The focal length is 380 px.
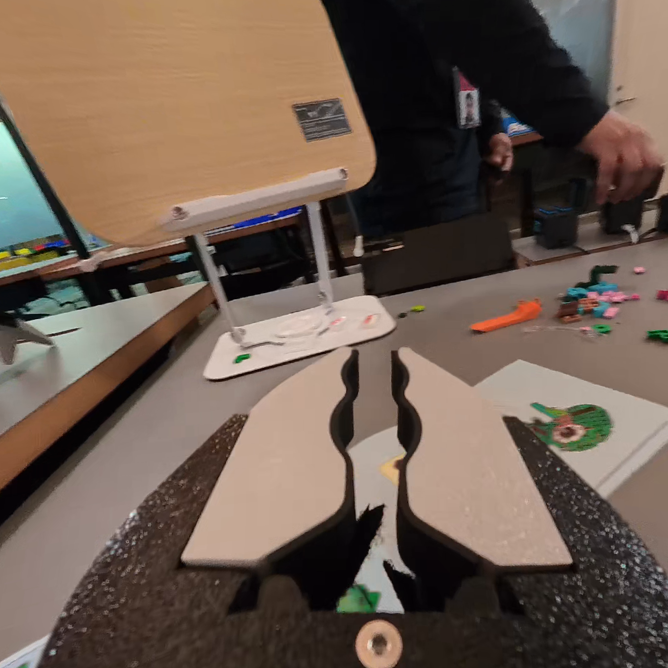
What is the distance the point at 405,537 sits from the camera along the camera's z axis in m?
0.069

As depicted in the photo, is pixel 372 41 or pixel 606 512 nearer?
pixel 606 512

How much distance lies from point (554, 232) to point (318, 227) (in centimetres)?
36.4

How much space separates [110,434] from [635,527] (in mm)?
420

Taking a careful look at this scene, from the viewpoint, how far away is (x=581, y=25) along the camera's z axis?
10.805ft

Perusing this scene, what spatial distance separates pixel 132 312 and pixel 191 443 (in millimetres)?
361

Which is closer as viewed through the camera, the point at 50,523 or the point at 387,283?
the point at 50,523

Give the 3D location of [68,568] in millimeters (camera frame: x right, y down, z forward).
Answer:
(-160, 146, 237)

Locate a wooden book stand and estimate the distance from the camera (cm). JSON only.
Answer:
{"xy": [155, 85], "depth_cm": 41.3}

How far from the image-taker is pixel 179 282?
280.6cm

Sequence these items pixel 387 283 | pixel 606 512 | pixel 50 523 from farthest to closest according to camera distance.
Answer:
pixel 387 283
pixel 50 523
pixel 606 512

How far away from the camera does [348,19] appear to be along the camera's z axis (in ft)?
2.258

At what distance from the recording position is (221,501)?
0.237ft

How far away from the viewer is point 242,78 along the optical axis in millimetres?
455

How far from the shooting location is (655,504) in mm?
167

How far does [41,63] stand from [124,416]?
308 millimetres

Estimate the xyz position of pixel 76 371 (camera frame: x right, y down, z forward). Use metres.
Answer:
(-0.261, 0.044, 0.425)

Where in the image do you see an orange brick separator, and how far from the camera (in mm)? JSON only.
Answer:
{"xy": [506, 316], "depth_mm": 389}

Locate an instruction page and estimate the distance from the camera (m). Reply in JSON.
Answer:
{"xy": [585, 427], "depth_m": 0.226}

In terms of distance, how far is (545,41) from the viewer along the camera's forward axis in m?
0.503
